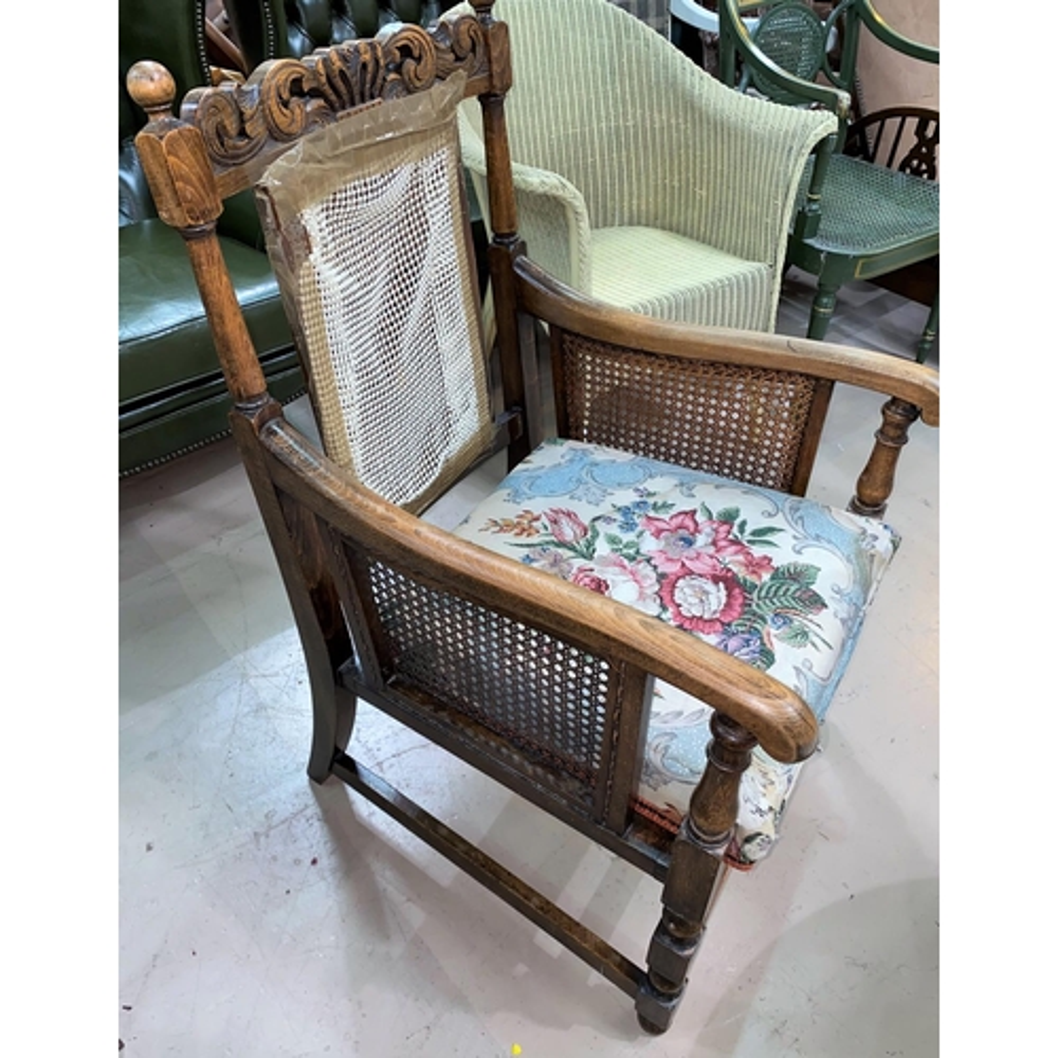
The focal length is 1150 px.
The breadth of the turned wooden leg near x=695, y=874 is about 5 cm.
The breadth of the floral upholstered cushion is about 48 cm.
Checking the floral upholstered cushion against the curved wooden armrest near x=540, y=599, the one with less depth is the curved wooden armrest.
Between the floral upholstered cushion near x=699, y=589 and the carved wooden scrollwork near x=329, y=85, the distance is 70 cm.
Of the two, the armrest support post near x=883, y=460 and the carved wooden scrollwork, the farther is the armrest support post.
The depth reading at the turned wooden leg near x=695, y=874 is 120 cm.
